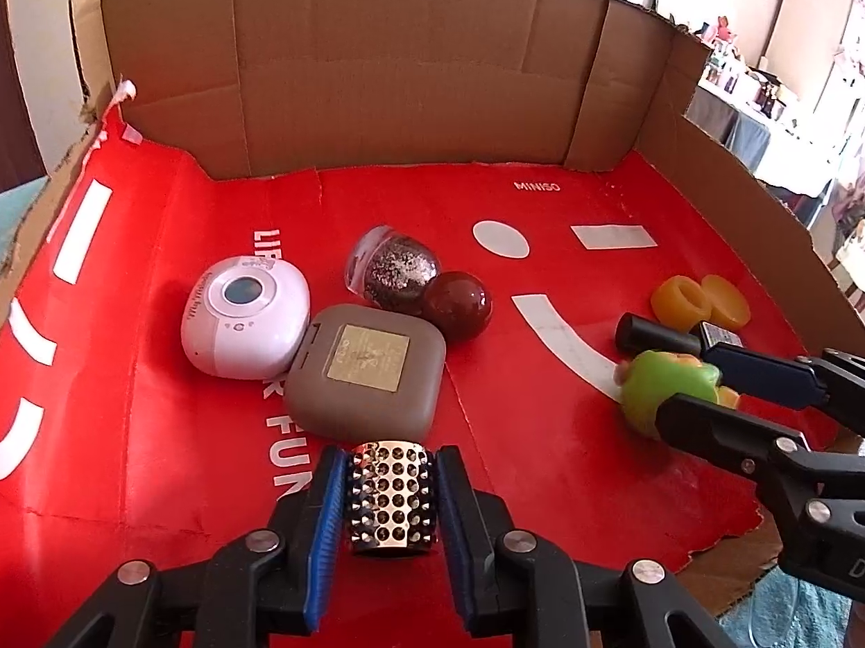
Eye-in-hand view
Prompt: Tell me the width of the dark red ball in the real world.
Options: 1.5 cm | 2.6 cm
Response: 2.6 cm

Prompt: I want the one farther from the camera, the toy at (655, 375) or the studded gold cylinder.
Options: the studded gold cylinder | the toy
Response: the toy

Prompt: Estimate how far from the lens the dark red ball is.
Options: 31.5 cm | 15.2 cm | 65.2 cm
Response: 15.2 cm

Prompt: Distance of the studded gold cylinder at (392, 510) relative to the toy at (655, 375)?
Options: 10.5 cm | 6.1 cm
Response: 10.5 cm

